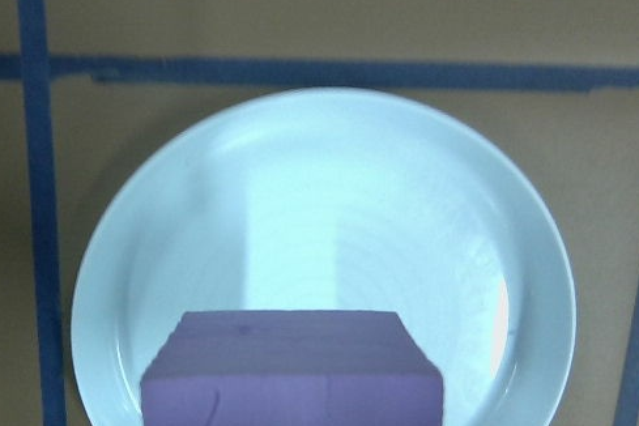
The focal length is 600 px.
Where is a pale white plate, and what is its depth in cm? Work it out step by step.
Pixel: (307, 199)
Edge pixels: (77, 278), (574, 312)
Span in the image = √((574 − 77)² + (312 − 278)²) = 498 px
Real span ≈ 19.7 cm
Distance from the camera = focal length × real span ÷ span in the image = 600 × 19.7 ÷ 498 = 23.7 cm
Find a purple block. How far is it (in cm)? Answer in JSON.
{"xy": [293, 424], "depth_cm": 11.5}
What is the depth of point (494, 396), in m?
0.255
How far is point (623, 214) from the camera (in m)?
0.242
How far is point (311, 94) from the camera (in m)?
0.219
